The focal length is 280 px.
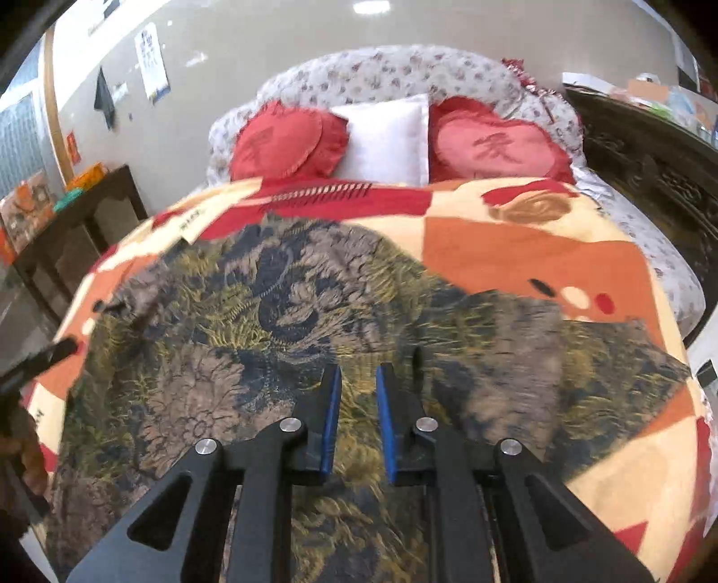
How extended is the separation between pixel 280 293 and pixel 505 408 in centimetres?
18.9

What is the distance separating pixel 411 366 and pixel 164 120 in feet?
5.57

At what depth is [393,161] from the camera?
24.73 inches

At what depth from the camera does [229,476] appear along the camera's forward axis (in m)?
0.06

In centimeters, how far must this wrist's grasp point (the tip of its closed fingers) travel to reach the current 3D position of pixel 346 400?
5.6

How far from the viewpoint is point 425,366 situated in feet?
0.57

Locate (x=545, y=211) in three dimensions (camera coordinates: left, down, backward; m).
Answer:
(-0.263, -0.126, -0.311)

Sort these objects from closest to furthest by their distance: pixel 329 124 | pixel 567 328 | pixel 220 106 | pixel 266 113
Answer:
pixel 567 328
pixel 329 124
pixel 266 113
pixel 220 106

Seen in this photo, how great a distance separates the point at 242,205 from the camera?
1.329 feet

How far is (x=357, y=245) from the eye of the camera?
0.24 meters

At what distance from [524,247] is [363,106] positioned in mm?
658

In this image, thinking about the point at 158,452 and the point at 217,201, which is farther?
the point at 217,201

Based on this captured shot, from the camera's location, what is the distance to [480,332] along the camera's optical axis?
17.8 centimetres

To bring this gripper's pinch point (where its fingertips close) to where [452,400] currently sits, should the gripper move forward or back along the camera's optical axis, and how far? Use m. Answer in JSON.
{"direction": "forward", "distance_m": 0.026}

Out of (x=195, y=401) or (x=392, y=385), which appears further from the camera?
(x=195, y=401)

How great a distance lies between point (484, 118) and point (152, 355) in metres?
0.91

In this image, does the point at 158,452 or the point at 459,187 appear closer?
the point at 158,452

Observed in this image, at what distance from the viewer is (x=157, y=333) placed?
0.26 m

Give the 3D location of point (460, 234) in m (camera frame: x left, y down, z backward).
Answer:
(-0.099, -0.065, -0.253)

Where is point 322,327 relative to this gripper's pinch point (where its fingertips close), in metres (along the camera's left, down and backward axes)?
(0.029, -0.016, -0.076)

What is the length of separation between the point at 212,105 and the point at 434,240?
1.36 m

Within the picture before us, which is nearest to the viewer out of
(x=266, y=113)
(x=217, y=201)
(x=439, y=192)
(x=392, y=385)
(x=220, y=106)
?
(x=392, y=385)

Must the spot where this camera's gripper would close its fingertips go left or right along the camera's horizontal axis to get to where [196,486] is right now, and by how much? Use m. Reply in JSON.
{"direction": "left", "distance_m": 0.041}

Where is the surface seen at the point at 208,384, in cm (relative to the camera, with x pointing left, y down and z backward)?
(13.2, 7.3, -20.8)

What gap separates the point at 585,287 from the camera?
232 millimetres

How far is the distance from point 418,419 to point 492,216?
0.30 m

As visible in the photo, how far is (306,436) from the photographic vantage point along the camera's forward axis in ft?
0.24
